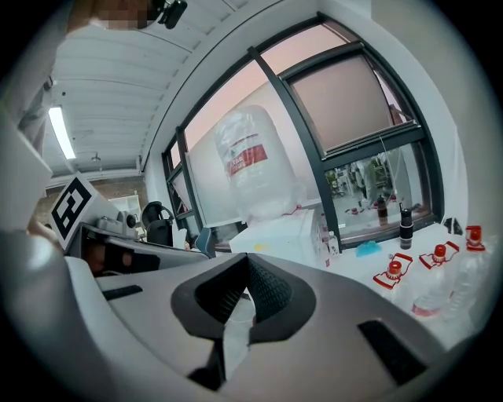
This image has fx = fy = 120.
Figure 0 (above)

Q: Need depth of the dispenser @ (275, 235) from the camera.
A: 336 mm
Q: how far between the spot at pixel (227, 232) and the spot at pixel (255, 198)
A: 1474 mm
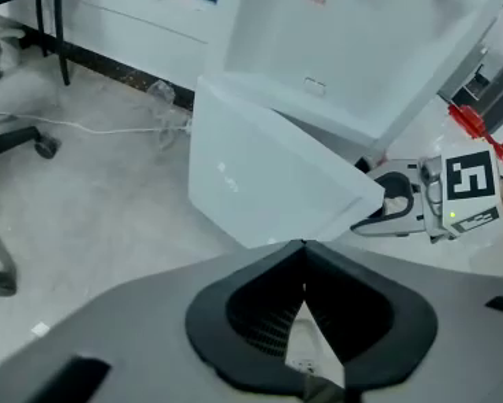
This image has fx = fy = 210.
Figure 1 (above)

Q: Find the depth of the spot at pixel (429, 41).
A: 136 mm
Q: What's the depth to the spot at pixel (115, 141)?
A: 611 mm
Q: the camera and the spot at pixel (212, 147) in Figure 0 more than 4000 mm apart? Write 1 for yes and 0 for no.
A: 0
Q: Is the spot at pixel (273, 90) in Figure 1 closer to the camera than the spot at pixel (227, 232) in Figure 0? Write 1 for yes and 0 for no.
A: 1
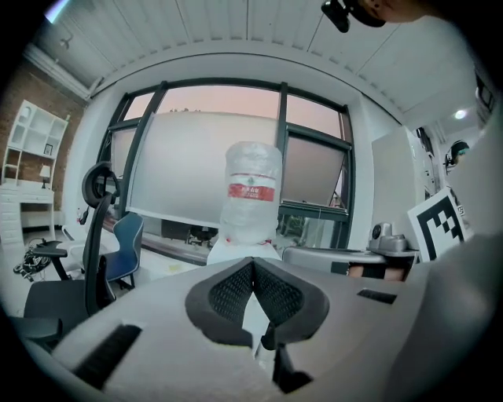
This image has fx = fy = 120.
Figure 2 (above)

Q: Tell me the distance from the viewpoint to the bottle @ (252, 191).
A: 448 mm
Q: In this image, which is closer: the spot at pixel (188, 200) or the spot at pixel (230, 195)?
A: the spot at pixel (230, 195)
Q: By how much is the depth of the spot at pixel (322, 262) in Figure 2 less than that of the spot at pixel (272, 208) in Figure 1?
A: 267 mm
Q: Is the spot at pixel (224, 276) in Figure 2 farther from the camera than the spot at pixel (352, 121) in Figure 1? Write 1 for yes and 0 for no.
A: 0
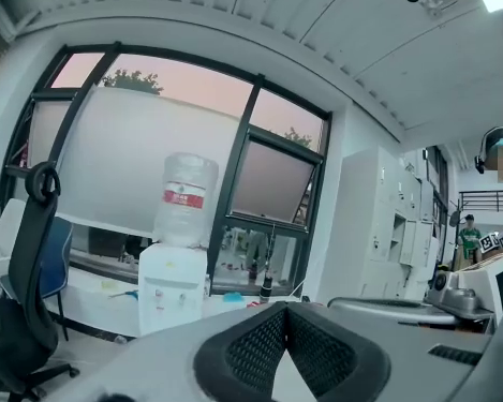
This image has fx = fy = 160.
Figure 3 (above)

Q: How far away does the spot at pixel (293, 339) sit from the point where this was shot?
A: 77 mm
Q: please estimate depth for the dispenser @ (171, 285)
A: 665 mm
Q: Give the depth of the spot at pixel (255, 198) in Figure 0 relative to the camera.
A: 421 mm
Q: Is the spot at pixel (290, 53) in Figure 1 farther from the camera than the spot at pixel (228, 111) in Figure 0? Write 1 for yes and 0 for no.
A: 0
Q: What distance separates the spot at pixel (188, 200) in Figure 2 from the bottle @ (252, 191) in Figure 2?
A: 947 mm
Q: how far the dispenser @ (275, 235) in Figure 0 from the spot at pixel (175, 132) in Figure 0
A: 2583 mm
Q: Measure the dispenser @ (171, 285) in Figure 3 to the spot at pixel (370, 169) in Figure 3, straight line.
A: 1528 mm
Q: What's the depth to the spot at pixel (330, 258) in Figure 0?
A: 692 mm
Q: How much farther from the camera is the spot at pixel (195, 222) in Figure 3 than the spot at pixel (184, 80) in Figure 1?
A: 143 mm
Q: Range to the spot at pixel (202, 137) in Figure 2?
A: 1158 mm
